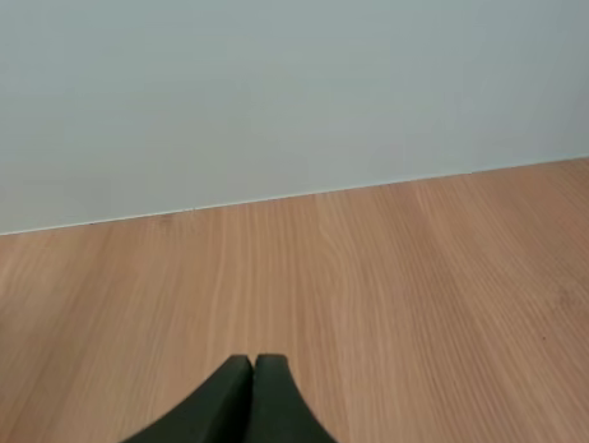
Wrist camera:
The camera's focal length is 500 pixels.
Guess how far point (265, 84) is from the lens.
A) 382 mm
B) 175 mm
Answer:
A
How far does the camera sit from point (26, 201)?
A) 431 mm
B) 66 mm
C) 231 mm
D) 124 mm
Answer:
A
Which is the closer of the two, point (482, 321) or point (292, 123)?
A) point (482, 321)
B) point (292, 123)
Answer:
A
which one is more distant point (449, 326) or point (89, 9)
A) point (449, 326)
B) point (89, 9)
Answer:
B
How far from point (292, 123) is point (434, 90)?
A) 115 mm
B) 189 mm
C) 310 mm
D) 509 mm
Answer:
A
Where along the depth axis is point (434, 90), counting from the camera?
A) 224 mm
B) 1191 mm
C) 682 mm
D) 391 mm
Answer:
D
